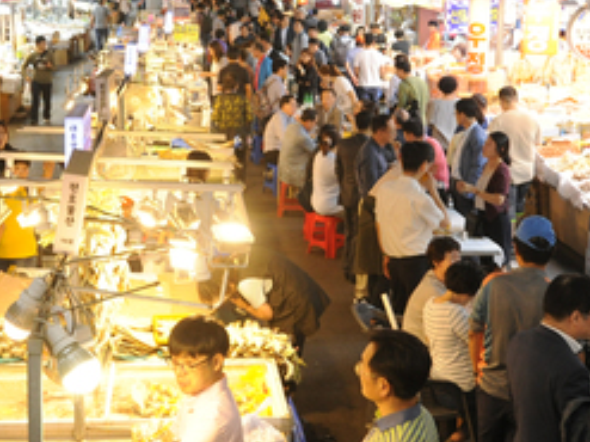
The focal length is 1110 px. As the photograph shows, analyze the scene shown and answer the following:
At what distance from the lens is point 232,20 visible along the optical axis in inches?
1088

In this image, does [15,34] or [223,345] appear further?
[15,34]

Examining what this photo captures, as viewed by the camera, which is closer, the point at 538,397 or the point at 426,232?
the point at 538,397

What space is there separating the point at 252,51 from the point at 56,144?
3656 millimetres

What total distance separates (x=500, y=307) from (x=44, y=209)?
234 centimetres

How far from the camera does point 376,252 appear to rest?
377 inches

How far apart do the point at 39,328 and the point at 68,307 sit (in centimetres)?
18

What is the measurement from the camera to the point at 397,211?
8322 mm

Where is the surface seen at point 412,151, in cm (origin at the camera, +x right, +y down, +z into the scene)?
(85, -51, 812)

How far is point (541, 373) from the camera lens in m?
4.63

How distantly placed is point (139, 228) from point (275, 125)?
22.0ft

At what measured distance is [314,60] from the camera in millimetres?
16255

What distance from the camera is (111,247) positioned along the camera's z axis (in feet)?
21.8

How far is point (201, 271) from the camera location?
5.79m

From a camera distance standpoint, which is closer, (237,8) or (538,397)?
(538,397)

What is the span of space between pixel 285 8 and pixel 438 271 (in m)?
27.9

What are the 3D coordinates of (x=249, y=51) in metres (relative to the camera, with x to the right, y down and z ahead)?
(-0.73, -2.73, 17.79)

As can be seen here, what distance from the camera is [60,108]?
21626 mm

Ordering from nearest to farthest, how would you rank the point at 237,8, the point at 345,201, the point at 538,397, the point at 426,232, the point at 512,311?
the point at 538,397 < the point at 512,311 < the point at 426,232 < the point at 345,201 < the point at 237,8

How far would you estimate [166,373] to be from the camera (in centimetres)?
635

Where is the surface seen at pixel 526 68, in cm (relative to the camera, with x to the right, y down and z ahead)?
(293, -194, 1411)

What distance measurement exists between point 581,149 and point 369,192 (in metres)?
3.58

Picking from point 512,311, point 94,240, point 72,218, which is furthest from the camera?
point 94,240
